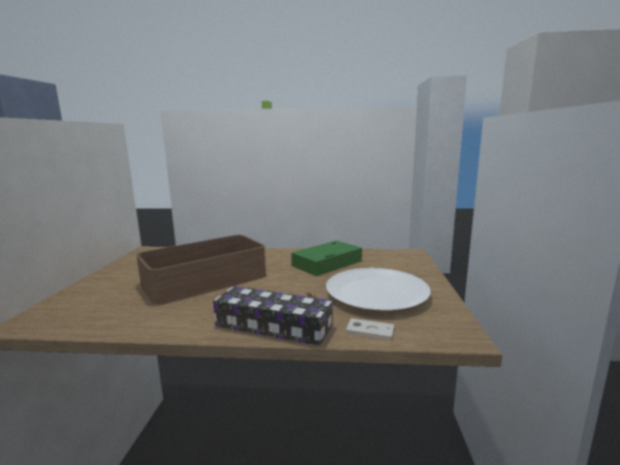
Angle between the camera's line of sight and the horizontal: 15°
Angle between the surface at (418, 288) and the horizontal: 27°
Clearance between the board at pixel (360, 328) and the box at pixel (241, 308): 34 millimetres
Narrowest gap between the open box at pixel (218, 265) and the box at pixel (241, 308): 138 millimetres
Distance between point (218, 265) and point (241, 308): 250 millimetres
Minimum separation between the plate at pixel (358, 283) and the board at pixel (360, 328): 33 millimetres
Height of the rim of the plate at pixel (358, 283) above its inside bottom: 20 millimetres
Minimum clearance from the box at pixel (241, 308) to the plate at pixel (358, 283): 69 millimetres
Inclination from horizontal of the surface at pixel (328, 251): 1°
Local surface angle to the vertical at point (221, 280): 0°
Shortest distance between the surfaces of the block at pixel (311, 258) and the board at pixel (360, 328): 282 millimetres
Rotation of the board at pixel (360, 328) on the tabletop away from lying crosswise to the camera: 19°
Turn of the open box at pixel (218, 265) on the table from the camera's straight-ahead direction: 54°
